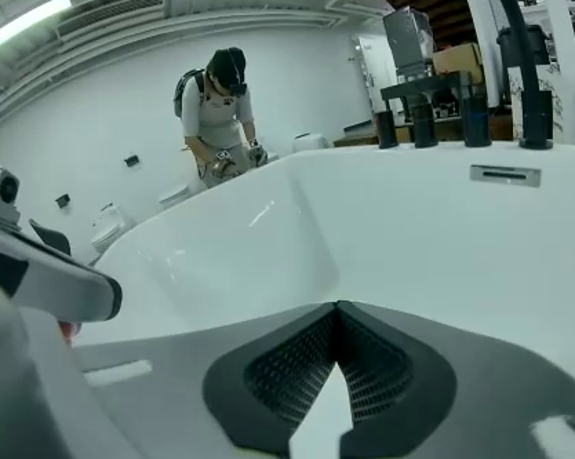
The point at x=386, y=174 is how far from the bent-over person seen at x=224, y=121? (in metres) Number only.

1.293

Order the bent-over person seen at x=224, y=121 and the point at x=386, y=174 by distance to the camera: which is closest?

point at x=386, y=174

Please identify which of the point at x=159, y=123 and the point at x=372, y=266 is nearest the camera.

point at x=372, y=266

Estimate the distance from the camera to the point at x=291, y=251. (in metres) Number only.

0.752

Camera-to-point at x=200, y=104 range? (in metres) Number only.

1.170

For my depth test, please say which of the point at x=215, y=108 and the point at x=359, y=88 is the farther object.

point at x=359, y=88

